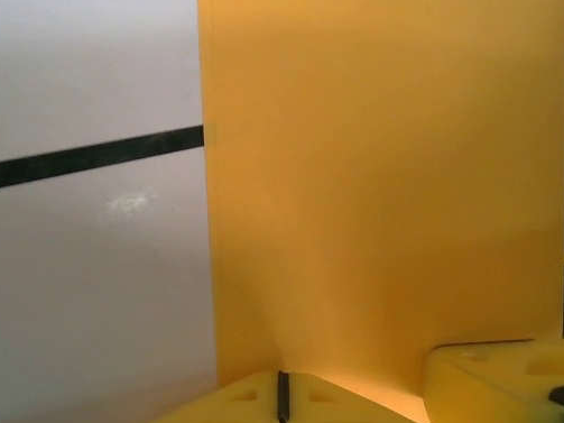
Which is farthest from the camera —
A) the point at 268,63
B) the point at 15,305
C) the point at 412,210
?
the point at 412,210

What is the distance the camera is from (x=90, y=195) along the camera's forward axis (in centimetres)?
7.4

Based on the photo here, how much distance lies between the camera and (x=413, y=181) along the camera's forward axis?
110mm

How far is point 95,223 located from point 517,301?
0.389 feet

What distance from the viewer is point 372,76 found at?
0.103 meters

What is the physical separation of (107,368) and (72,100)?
1.80 inches

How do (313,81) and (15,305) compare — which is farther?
(313,81)

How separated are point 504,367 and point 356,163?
5.0 cm

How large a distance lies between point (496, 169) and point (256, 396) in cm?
9.6

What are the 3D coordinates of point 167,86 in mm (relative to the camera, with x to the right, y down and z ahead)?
(-20, -22, 80)

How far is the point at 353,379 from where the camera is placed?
0.103m

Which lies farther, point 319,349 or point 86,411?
point 319,349

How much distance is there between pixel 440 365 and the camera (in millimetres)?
93

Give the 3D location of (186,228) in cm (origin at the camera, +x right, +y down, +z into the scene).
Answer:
(-1.8, 0.3, 8.3)

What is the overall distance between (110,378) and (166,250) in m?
0.024

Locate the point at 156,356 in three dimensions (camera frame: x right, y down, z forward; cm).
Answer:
(-2.3, 2.7, 8.0)

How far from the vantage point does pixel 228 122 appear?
86 mm

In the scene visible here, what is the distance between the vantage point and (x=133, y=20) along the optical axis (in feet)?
0.251

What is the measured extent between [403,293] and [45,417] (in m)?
0.080

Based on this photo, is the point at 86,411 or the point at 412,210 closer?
the point at 86,411

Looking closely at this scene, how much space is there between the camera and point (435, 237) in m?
0.116

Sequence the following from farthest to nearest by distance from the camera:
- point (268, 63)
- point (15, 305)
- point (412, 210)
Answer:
1. point (412, 210)
2. point (268, 63)
3. point (15, 305)

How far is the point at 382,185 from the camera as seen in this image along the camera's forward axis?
0.345ft
